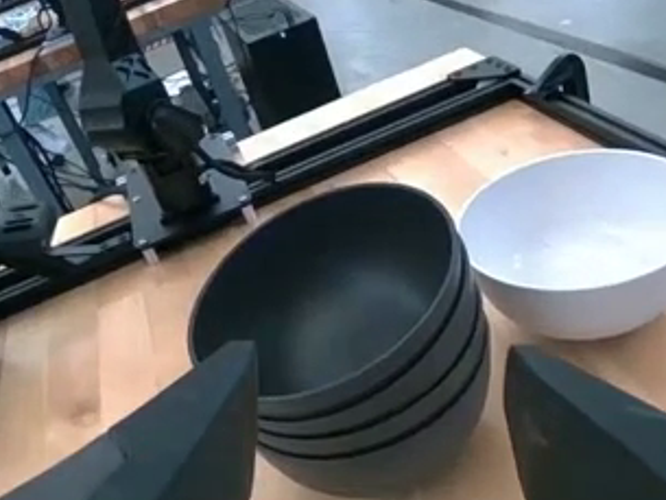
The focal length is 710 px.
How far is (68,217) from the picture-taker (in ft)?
2.80

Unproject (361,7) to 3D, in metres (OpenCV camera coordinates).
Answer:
(0.182, -1.557, 4.534)

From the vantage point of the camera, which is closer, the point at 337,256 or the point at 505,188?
the point at 337,256

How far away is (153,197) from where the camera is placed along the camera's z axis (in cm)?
75.5

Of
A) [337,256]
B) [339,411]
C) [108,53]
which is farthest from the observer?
[108,53]

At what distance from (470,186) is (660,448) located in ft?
1.91

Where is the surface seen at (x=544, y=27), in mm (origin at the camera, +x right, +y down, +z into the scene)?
(1010, -1062, 3365)

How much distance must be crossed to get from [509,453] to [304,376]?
0.12 meters

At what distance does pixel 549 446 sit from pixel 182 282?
58.9cm

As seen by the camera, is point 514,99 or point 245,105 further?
point 245,105

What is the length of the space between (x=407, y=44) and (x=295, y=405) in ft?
11.92

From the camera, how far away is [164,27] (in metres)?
1.90

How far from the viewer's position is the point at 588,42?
3.09 m

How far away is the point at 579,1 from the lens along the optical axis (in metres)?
3.51

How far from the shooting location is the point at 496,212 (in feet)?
1.64

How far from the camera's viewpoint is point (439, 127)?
0.75 meters

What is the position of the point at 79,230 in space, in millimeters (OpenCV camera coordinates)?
(-293, -23, 810)

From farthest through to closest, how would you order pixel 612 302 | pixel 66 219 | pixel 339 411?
pixel 66 219 → pixel 612 302 → pixel 339 411

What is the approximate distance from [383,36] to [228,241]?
3511 mm

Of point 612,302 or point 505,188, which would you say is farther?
point 505,188

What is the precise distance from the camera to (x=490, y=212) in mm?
496

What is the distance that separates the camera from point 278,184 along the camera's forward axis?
0.73 metres

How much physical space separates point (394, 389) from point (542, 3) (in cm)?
372.4
